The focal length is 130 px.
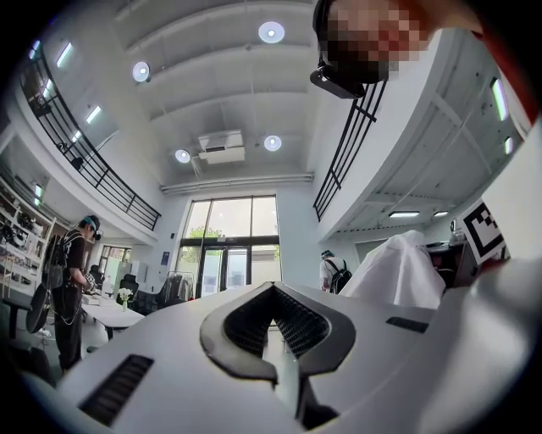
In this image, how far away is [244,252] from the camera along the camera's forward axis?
397.2 centimetres

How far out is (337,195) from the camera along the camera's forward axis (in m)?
2.685

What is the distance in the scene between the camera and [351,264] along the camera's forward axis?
3475 mm

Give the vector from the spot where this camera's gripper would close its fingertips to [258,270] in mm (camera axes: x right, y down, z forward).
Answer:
(-373, 1529, 3606)

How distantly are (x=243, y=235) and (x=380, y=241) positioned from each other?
4939 millimetres

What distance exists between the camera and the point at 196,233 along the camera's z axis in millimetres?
4289

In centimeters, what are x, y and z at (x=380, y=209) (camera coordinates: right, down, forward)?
(279.2, -23.1, 265.8)

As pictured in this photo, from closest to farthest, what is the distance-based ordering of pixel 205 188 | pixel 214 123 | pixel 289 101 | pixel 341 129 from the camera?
pixel 341 129 < pixel 289 101 < pixel 214 123 < pixel 205 188

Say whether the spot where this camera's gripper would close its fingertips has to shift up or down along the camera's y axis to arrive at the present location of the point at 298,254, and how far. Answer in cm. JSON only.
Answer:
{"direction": "down", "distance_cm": 103.2}

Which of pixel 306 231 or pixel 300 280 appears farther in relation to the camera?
pixel 306 231

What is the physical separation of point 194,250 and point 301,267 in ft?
11.726

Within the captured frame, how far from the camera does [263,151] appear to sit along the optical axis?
476.6cm

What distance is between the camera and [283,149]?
4.729 m

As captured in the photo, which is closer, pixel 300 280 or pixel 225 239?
pixel 300 280

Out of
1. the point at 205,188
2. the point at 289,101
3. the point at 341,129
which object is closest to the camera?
the point at 341,129

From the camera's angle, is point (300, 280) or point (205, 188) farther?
point (205, 188)

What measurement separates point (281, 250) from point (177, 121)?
5854 millimetres

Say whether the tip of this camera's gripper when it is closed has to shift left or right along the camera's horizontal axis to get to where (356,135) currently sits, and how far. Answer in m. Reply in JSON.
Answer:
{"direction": "right", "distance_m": 1.541}

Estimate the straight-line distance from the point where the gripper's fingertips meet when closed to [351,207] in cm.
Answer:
261.1

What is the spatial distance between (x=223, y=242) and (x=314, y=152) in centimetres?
427.0

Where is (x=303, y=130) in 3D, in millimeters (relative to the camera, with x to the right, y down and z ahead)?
(1202, -3251, 4050)

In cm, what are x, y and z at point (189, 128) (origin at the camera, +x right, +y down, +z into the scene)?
(-301.3, -335.5, 367.2)

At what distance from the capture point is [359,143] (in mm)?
1809

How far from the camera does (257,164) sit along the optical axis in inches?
207.79

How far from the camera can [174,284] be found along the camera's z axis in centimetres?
296.5

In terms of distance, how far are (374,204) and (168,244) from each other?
19.895 feet

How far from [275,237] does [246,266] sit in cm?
131.8
